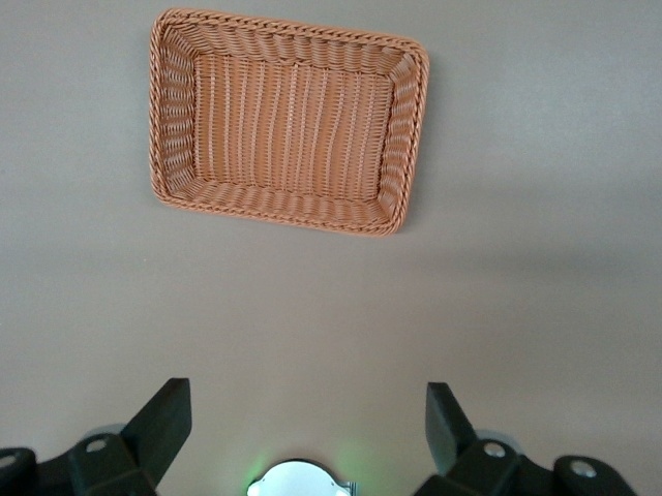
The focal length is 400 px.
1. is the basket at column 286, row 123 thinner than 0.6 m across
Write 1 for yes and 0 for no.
1
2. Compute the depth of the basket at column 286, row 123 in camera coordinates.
Roughly 565 mm.
